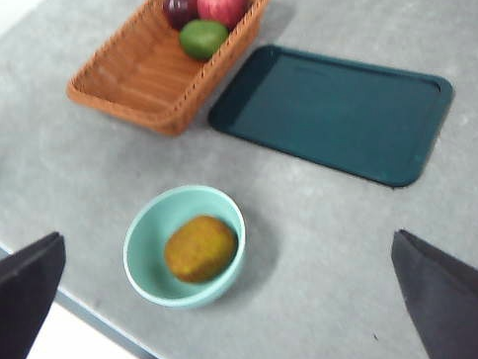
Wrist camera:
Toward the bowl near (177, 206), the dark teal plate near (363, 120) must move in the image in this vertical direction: down.
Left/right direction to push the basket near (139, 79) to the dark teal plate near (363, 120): right.
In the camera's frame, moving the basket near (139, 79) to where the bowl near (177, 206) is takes 7.7 centimeters right, 15.8 centimeters down and 19.0 centimeters back.
